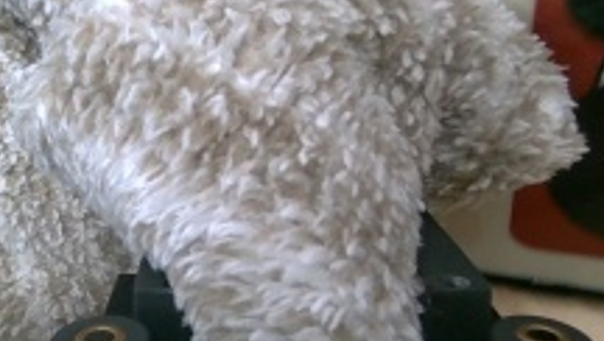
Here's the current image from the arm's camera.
Q1. Depth estimate for the point at <208, 238>, please. (Unit: cm)
A1. 7.1 cm.

Q2. In this picture, how far from the camera is the fluffy beige cloth at pixel <261, 197> (cm)?
A2. 7.2 cm.

Q3. Is the point at <68, 283> in front of the point at <599, 320>, as seen from the camera? Write 1 for yes and 0 for no.
A3. 1

